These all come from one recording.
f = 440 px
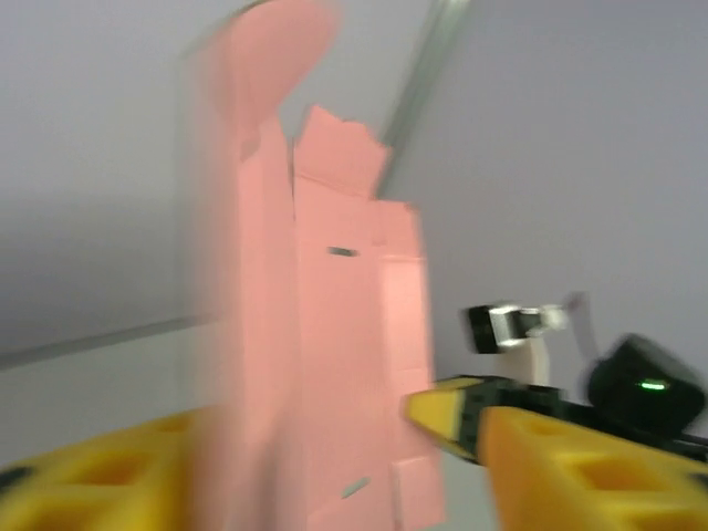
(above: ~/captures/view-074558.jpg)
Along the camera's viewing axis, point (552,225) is 671 mm out.
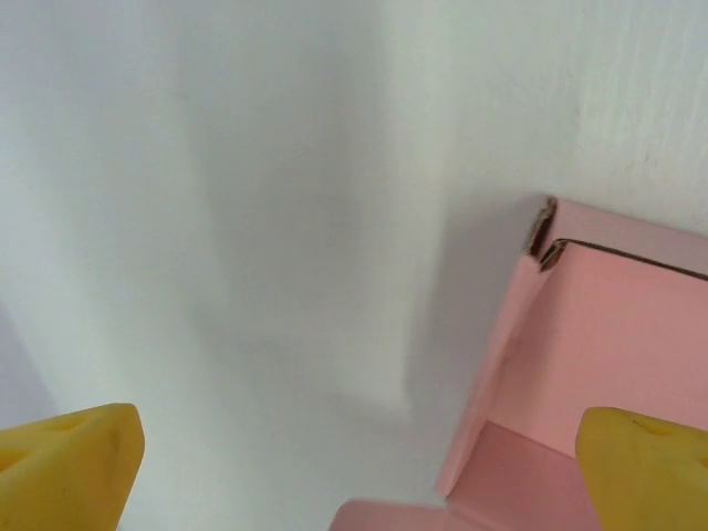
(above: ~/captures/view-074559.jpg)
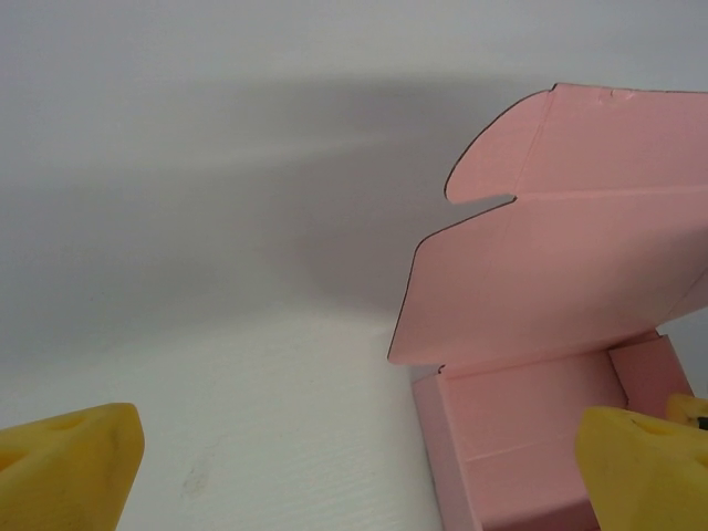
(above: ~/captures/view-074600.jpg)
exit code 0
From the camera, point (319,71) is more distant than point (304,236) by 44 mm.
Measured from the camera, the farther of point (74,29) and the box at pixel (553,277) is point (74,29).
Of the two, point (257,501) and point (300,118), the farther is point (300,118).
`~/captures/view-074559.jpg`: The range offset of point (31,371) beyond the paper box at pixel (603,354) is 269 mm.
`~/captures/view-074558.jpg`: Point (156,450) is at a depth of 70 mm.
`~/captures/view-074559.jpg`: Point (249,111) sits 167 mm from the camera.
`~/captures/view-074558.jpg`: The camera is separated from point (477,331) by 332 mm.
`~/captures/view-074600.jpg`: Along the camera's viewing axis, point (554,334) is 230 mm out.
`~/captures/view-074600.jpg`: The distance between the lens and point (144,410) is 213 mm.
